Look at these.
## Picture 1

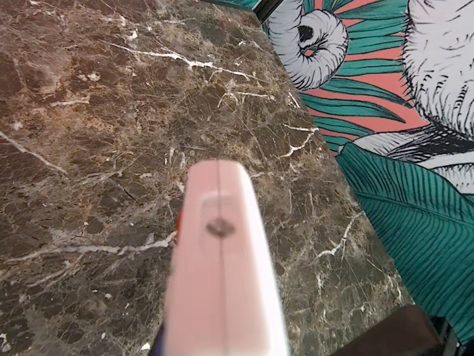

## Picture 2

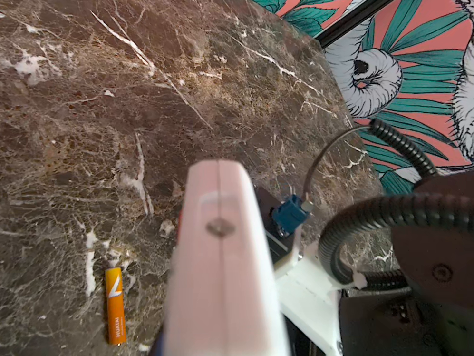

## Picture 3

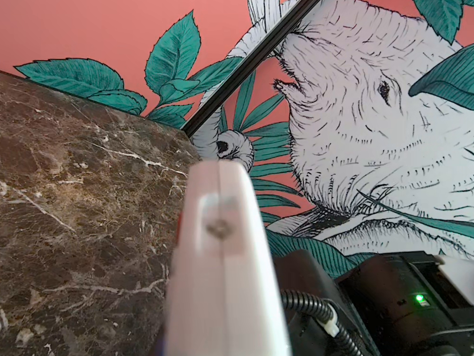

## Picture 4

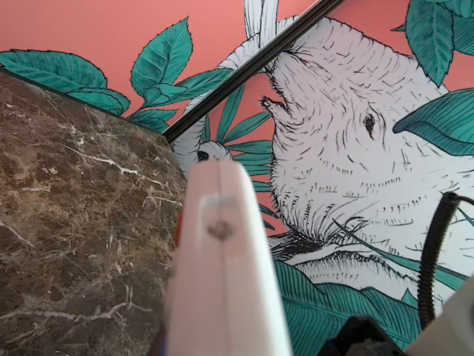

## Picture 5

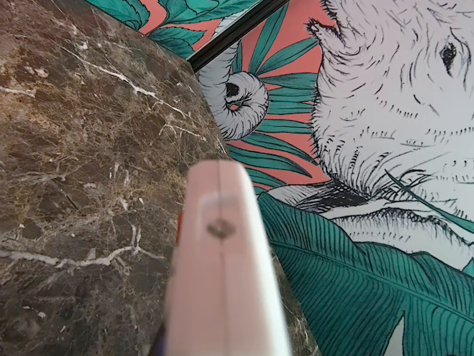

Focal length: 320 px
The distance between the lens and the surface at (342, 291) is 73.0 centimeters.
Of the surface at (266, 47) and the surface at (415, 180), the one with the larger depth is the surface at (266, 47).
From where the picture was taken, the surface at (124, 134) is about 41.8 centimeters away.
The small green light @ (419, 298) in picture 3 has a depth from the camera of 25.1 centimeters.
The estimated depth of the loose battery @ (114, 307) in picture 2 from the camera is 21.6 centimeters.
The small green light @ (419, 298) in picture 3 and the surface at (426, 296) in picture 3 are 0.5 centimeters apart.
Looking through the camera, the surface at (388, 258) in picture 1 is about 64.7 centimeters away.
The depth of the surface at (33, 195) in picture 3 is 38.4 centimeters.
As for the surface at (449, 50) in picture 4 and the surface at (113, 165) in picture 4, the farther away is the surface at (449, 50) in picture 4.
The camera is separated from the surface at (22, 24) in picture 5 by 33.5 centimeters.
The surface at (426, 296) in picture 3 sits 25.3 centimeters from the camera.
